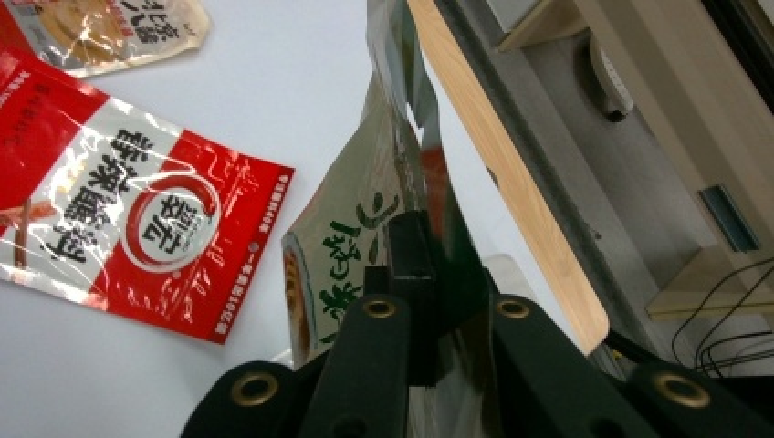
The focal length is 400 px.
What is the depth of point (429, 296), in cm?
8.1
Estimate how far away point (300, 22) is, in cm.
42.8
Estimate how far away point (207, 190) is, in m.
0.328
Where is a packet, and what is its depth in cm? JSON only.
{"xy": [141, 207], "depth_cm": 30.3}
